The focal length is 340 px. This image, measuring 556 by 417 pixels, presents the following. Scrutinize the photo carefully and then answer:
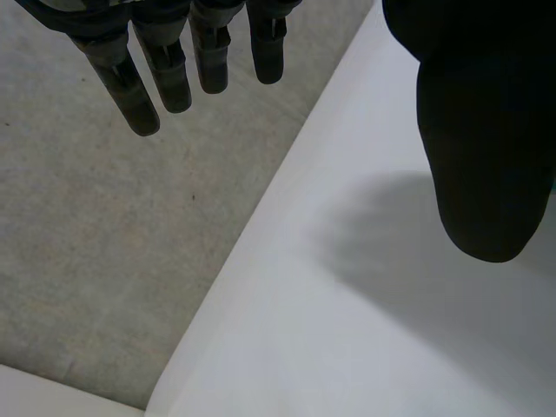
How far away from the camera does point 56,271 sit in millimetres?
521

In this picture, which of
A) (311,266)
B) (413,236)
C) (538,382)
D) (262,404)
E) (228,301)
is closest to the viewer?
(538,382)

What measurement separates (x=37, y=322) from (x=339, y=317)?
0.528 metres

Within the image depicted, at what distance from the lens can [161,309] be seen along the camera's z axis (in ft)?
1.867

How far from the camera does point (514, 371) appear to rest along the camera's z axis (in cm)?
11.4

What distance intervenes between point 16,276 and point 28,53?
1.066 feet

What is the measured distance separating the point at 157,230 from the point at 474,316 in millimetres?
498

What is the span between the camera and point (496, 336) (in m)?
0.125

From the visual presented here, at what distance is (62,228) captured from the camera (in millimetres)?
515

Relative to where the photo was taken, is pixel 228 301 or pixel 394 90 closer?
pixel 394 90

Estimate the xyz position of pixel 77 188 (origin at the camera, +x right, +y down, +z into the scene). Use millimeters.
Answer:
(-305, -34, 513)

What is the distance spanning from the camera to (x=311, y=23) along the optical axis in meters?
0.570

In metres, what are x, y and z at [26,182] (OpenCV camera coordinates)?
(-0.370, -0.042, 0.495)

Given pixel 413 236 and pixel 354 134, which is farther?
pixel 354 134

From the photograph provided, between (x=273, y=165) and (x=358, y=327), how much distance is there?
1.392 feet

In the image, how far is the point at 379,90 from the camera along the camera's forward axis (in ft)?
1.129

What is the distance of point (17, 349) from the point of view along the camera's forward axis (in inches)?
20.53

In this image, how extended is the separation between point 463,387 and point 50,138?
57.3cm

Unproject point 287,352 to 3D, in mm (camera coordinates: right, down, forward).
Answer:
(7, 101, 243)

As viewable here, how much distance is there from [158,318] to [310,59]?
1.665 ft

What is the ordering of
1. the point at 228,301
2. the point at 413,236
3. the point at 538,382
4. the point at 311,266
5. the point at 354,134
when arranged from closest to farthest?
the point at 538,382
the point at 413,236
the point at 311,266
the point at 354,134
the point at 228,301

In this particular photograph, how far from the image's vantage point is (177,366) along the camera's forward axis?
0.505 m

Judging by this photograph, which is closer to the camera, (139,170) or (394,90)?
(394,90)
